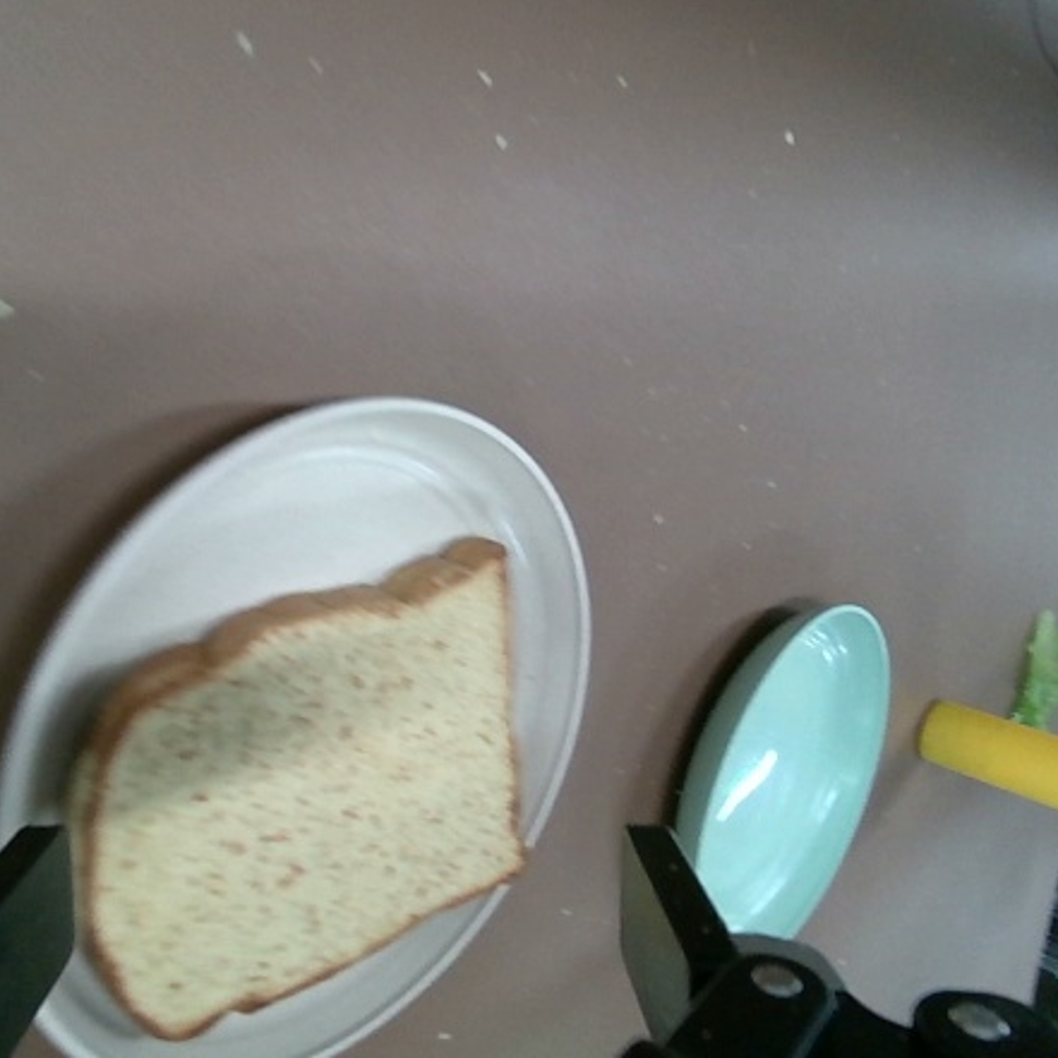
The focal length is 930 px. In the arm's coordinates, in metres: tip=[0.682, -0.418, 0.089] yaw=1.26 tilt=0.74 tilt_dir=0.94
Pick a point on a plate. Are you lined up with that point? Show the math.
Plate: pixel (281, 507)
Spot straight below the gripper: (138, 677)
Error right in the picture ~ 0.050 m
Error up in the picture ~ 0.030 m
Picture right, in the arm's axes = (cos(yaw), sin(yaw)) = (cos(1.26), sin(1.26)) = (0.306, 0.952)
Picture up, in the arm's axes = (-sin(yaw), cos(yaw)) = (-0.952, 0.306)
Move = error right * picture right + error up * picture up = 0.050 * (0.306, 0.952) + 0.030 * (-0.952, 0.306) = (-0.013, 0.057) m
Target = tip + move = (0.682, -0.418) + (-0.013, 0.057) = (0.669, -0.361) m
Distance to move = sqrt((-0.013)**2 + 0.057**2) = 0.058 m
Lined up (within 0.02 m)? 0.058 >= 0.02, so no
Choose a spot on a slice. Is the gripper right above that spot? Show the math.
Slice: pixel (315, 807)
Spot straight below the gripper: (138, 677)
Error right in the picture ~ 0.045 m
Error up in the picture ~ -0.055 m
Picture right, in the arm's axes = (cos(yaw), sin(yaw)) = (cos(1.26), sin(1.26)) = (0.306, 0.952)
Picture up, in the arm's axes = (-sin(yaw), cos(yaw)) = (-0.952, 0.306)
Move = error right * picture right + error up * picture up = 0.045 * (0.306, 0.952) + (-0.055) * (-0.952, 0.306) = (0.066, 0.026) m
Target = tip + move = (0.682, -0.418) + (0.066, 0.026) = (0.748, -0.392) m
Distance to move = sqrt(0.066**2 + 0.026**2) = 0.071 m
Lined up (within 0.02 m)? 0.071 >= 0.02, so no
